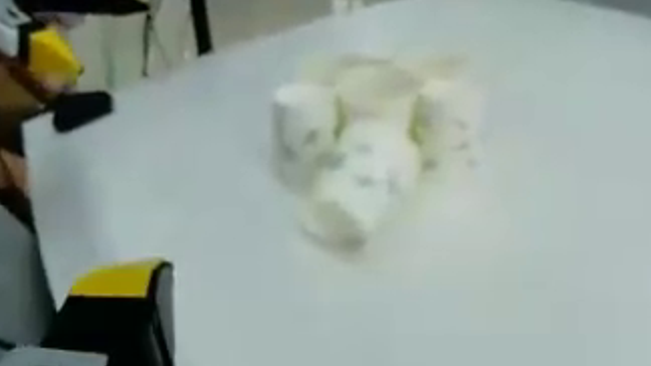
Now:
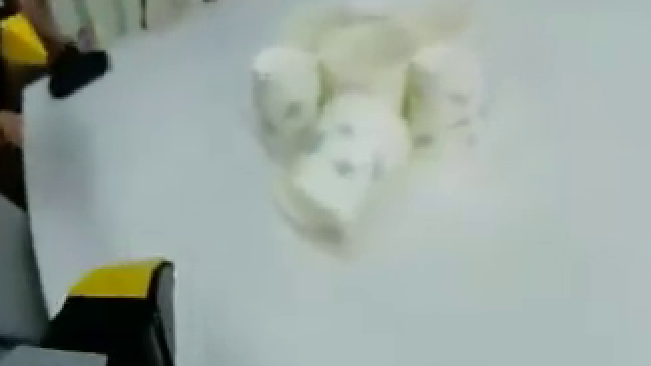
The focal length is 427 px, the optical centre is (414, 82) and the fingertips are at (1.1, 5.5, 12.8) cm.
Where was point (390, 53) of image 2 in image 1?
[398, 86]
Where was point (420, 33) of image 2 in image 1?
[422, 73]
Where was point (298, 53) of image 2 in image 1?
[315, 87]
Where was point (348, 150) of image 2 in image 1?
[369, 166]
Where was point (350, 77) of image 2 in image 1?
[365, 106]
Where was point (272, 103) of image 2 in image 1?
[292, 130]
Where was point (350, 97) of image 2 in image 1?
[366, 123]
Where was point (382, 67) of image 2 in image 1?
[392, 98]
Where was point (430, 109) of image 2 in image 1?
[437, 135]
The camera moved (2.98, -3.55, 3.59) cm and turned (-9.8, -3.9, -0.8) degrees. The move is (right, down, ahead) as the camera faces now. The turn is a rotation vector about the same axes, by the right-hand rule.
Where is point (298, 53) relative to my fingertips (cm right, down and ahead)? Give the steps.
Same point in image 1: (315, 87)
Lens distortion: small
With the camera's turn undone = (315, 87) rotated by (9.8, 3.9, 0.8) degrees = (345, 13)
Parallax in x = 345 - 298 = 47 px
Pixels from centre = 345 - 414 = -69 px
Depth = (focal length * move right - pixels from centre * move ahead) / parallax = (427 * 2.98 - (-69) * 3.59) / 47 = (1272.46 - (-247.71)) / 47 = 1520.17 / 47 = 32.3 cm
Right of the camera ≈ -9.0 cm
Down from the camera ≈ -2.3 cm
Offset = (right, down, depth) - fingertips = (-9.0, -2.3, 32.3) - (1.1, 5.5, 12.8) = (-10.1, -7.8, 19.5) cm
If I closed now, would that point be between the fingertips? no
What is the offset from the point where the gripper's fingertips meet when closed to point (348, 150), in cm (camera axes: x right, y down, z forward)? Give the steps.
Same point in image 1: (369, 166)
Lens distortion: small
With the camera's turn undone = (369, 166) rotated by (9.8, 3.9, 0.8) degrees = (398, 91)
Parallax in y = 91 - 150 = -59 px
Pixels from centre = 91 - 82 = 9 px
Depth = (focal length * move down - pixels from centre * move ahead) / parallax = (427 * (-3.55) - 9 * 3.59) / (-59) = (-1515.85 - 32.31) / (-59) = -1548.16 / (-59) = 26.2 cm
Right of the camera = (x - centre x) * depth / focal length = (348 - 414) * 26.2 / 427 = -4.0 cm
Down from the camera = (y - centre y) * depth / focal length = (150 - 82) * 26.2 / 427 = 4.2 cm
Offset = (right, down, depth) - fingertips = (-4.0, 4.2, 26.2) - (1.1, 5.5, 12.8) = (-5.1, -1.3, 13.4) cm
If I closed now, would that point be between the fingertips? no
